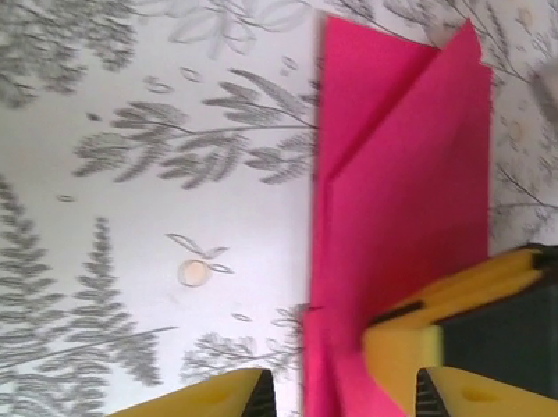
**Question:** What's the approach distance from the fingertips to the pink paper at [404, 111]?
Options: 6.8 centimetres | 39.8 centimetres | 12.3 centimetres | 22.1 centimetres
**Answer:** 12.3 centimetres

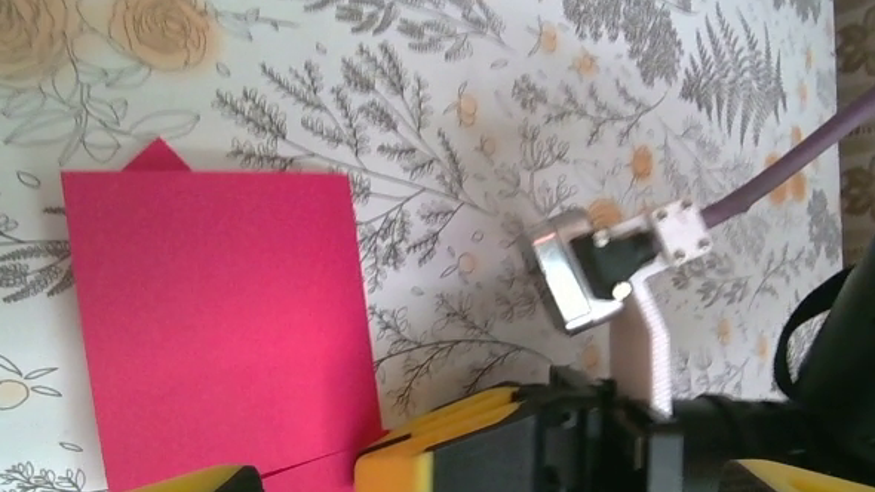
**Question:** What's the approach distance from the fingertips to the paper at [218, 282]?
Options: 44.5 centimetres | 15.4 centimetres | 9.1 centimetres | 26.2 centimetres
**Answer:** 9.1 centimetres

